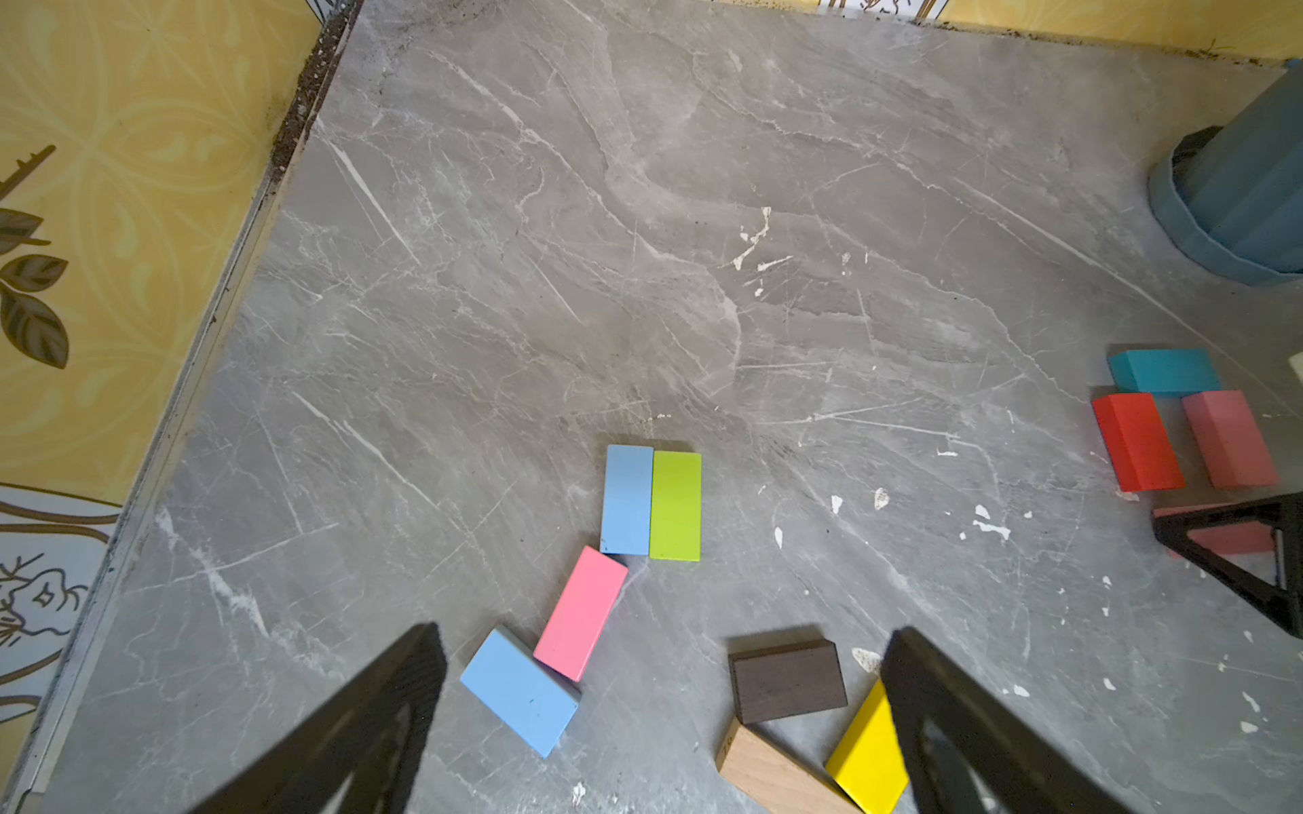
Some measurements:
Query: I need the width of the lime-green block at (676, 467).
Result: 0.030 meters
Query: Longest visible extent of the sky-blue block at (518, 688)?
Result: 0.059 meters
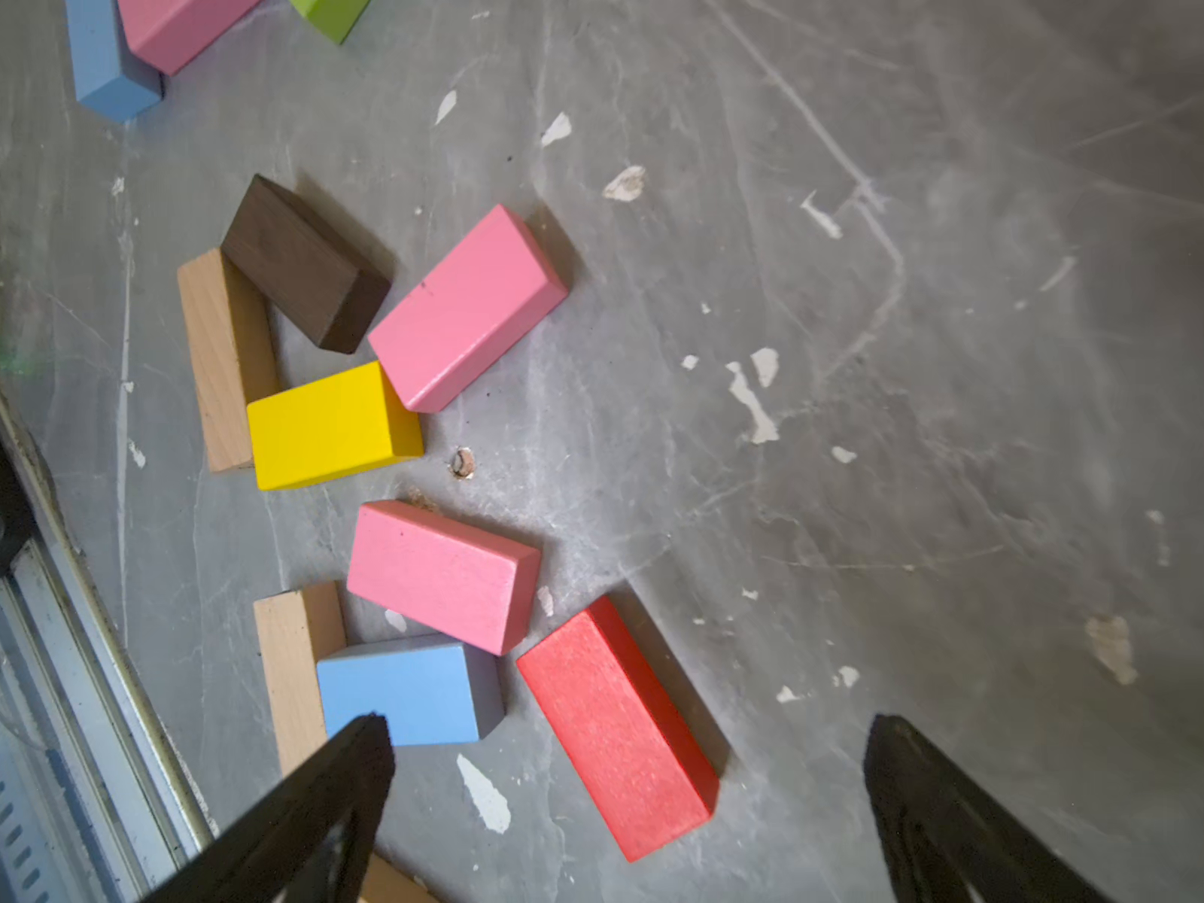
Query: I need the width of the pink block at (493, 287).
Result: 0.032 meters
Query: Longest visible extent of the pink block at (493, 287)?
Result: 0.063 meters
